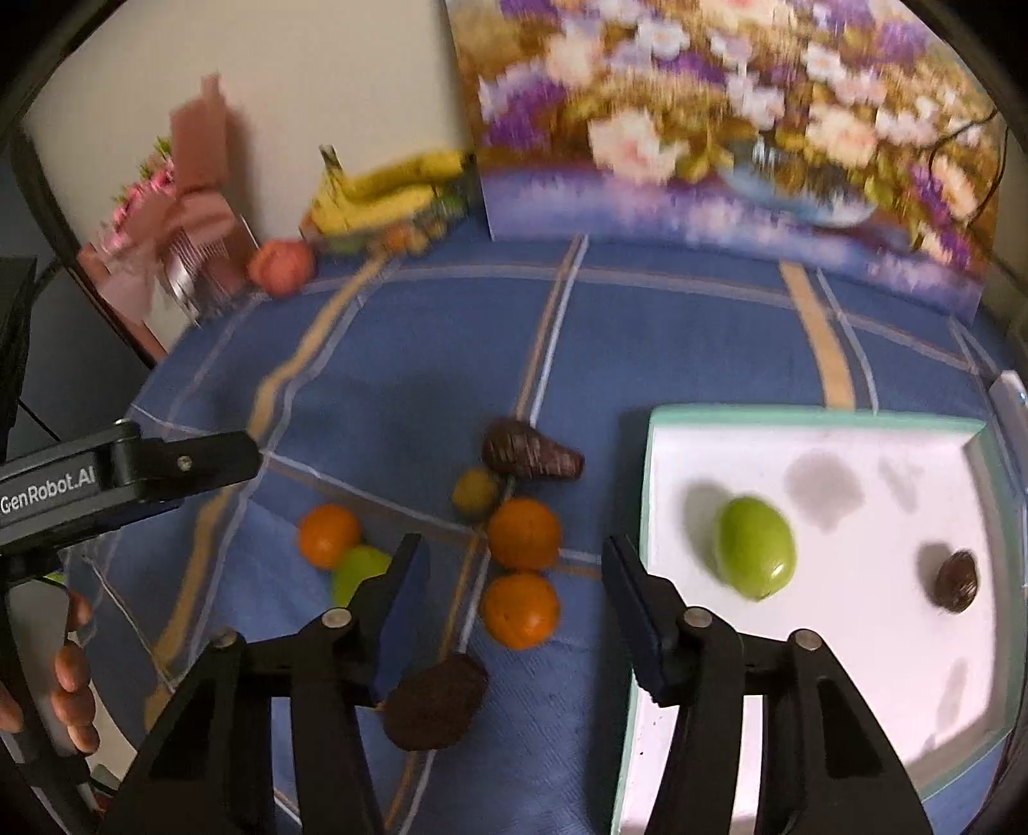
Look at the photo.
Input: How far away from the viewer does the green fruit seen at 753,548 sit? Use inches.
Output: The depth of the green fruit seen at 753,548 is 5.3 inches.
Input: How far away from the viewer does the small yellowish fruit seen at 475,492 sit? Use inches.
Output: The depth of the small yellowish fruit seen at 475,492 is 7.8 inches.
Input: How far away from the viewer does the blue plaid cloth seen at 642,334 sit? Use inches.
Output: The depth of the blue plaid cloth seen at 642,334 is 9.8 inches.
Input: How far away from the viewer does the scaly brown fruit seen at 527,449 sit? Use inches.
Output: The depth of the scaly brown fruit seen at 527,449 is 7.7 inches.
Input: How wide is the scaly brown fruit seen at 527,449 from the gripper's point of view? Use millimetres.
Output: The scaly brown fruit seen at 527,449 has a width of 27 millimetres.
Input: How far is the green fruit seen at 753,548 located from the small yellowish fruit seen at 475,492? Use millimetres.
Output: Measured in 3D, the distance from the green fruit seen at 753,548 to the small yellowish fruit seen at 475,492 is 134 millimetres.
